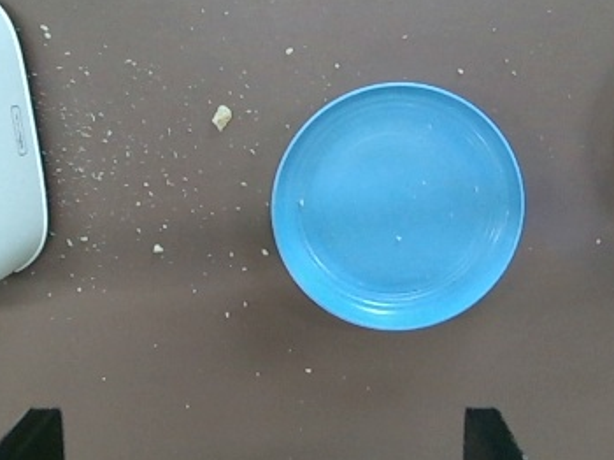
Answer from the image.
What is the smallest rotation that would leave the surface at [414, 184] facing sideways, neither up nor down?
89 degrees
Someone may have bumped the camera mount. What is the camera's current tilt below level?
76 degrees
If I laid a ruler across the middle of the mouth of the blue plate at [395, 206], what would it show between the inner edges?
0.18 m
